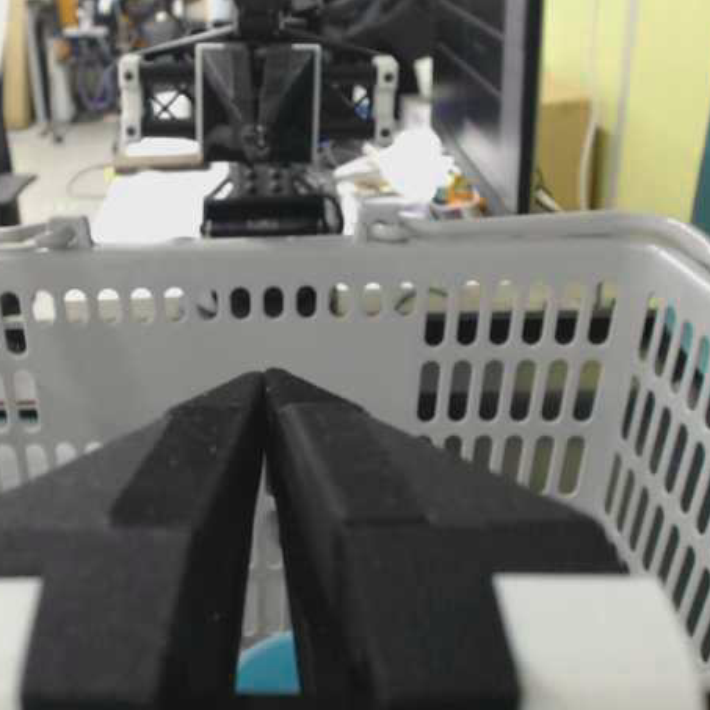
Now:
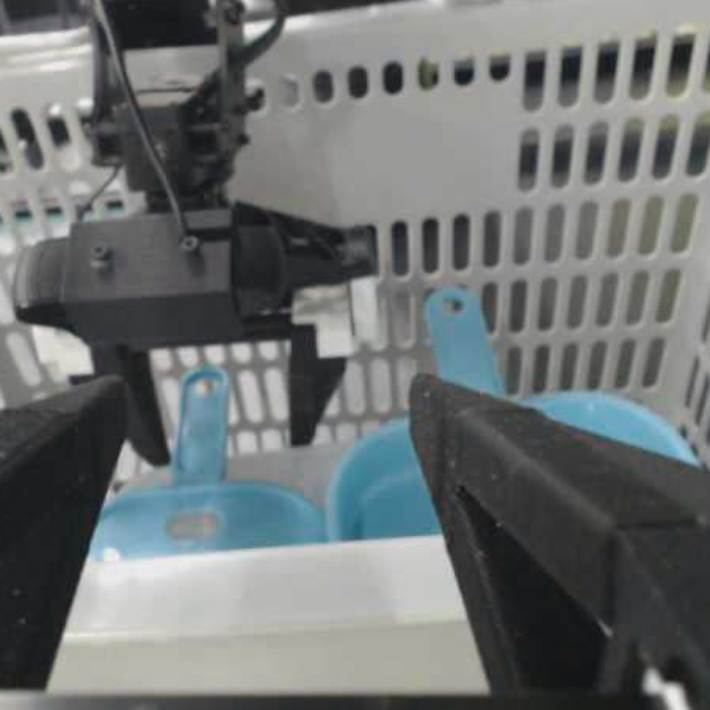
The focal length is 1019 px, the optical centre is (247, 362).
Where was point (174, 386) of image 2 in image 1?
hidden
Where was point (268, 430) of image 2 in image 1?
hidden
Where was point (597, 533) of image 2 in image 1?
on the gripper
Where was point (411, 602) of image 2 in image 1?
out of view
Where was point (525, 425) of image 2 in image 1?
on the gripper
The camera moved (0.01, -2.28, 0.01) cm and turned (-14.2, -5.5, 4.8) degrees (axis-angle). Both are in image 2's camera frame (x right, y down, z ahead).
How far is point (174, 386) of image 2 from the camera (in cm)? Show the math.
Match in image 1: hidden, so can't triangulate
Estimated depth ≈ 55.3 cm
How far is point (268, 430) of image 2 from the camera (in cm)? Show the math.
Match in image 1: hidden, so can't triangulate
Estimated depth ≈ 55.9 cm
